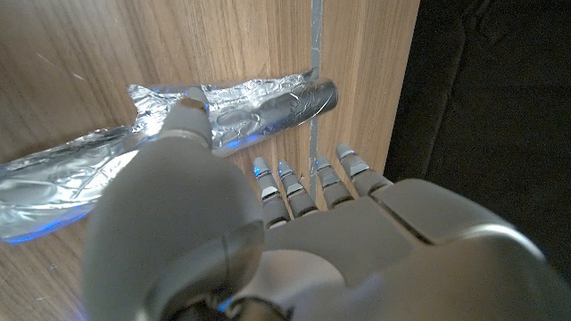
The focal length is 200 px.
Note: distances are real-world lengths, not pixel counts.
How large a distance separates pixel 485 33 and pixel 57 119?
0.557 metres

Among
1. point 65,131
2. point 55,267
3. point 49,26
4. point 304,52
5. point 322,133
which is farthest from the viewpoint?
point 322,133

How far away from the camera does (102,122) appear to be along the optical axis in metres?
0.161

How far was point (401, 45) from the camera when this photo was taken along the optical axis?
374 mm

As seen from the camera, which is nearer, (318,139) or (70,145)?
(70,145)

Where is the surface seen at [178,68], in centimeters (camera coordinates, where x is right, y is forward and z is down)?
(-9.2, 17.9, -8.1)

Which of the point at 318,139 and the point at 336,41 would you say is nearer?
the point at 336,41

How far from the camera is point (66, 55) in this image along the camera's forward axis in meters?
0.138

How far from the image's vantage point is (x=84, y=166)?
0.446ft

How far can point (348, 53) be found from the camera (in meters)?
0.300

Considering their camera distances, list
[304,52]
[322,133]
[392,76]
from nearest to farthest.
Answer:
1. [304,52]
2. [322,133]
3. [392,76]

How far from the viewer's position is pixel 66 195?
131mm

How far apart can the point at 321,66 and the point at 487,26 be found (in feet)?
0.959

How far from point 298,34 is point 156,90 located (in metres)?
0.169

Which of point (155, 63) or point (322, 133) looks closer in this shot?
point (155, 63)

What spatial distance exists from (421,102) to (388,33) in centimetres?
17.1

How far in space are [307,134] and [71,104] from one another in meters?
0.253

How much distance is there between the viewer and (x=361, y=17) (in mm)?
291

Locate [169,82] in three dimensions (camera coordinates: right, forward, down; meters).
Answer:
(-0.100, 0.179, -0.069)

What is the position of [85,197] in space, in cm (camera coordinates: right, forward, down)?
(-13.4, 13.6, 2.0)

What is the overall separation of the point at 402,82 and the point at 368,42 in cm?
15.7

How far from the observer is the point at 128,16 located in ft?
0.489

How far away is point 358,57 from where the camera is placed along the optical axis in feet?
1.038
